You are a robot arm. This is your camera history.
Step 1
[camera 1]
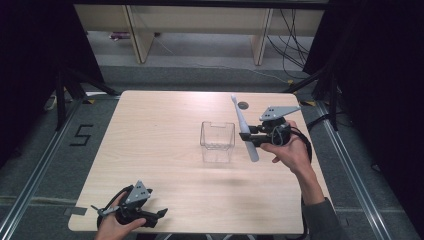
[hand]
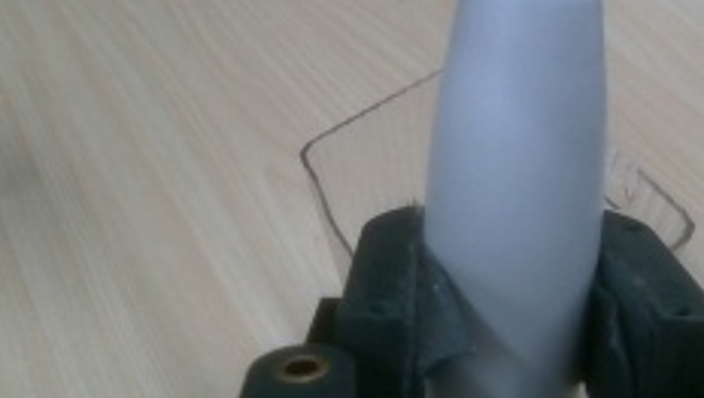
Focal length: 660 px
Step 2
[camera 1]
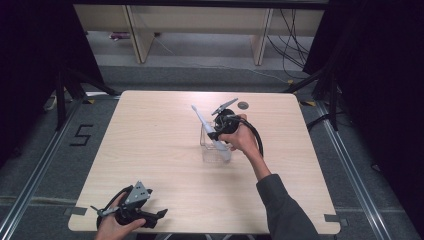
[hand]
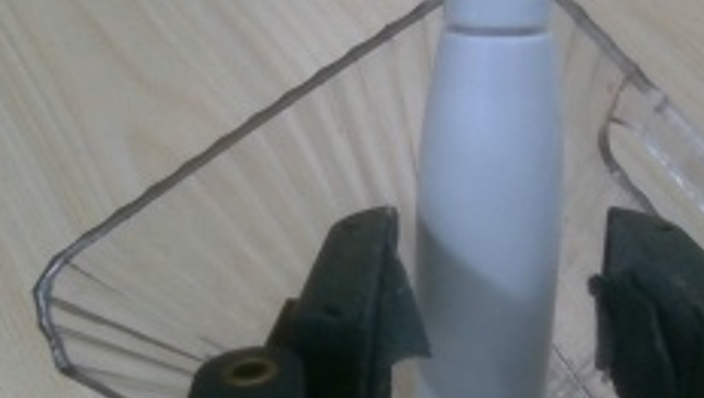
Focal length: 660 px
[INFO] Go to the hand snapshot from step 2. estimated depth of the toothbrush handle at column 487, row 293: 3in
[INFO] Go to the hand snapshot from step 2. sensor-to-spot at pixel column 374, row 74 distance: 9in
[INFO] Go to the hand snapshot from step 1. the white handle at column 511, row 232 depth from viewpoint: 3in
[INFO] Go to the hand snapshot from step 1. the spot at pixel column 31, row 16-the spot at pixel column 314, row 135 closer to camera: The spot at pixel column 314, row 135
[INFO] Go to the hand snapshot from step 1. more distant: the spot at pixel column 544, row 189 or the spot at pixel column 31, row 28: The spot at pixel column 31, row 28
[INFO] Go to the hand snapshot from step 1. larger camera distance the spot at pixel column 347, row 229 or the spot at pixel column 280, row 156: The spot at pixel column 280, row 156
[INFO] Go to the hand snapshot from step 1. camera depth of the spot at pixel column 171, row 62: 18in
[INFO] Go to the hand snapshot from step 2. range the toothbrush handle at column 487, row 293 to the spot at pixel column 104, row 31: 8in
